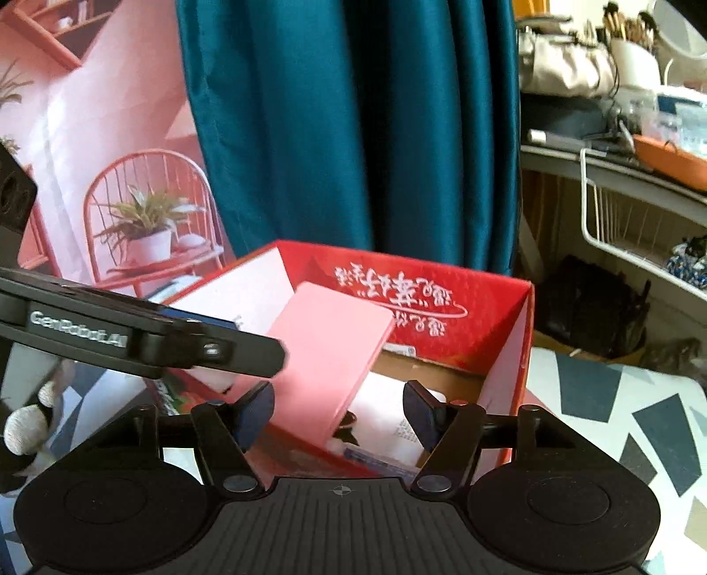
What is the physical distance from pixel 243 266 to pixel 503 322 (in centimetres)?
28.4

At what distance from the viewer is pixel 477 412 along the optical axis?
0.296 feet

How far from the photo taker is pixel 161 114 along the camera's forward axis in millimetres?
719

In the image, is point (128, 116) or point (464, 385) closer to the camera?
point (464, 385)

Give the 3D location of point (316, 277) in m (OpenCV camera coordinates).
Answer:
(-0.025, -0.037, 0.398)

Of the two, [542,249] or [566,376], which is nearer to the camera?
[566,376]

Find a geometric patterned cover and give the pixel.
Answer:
(619,407)

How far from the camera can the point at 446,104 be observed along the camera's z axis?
0.980ft

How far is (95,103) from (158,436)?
3.354 ft

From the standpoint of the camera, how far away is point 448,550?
0.038 metres

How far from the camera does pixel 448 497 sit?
0.051 meters

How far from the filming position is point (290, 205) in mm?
444

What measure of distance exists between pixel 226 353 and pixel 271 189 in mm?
370

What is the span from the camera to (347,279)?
1.223ft

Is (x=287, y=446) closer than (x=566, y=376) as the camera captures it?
Yes

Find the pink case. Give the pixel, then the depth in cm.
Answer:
[332, 354], 28.3 cm

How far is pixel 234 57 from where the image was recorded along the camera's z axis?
32.6 centimetres

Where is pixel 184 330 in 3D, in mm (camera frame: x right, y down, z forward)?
(-58, 8, 116)

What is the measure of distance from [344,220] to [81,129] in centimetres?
85.0
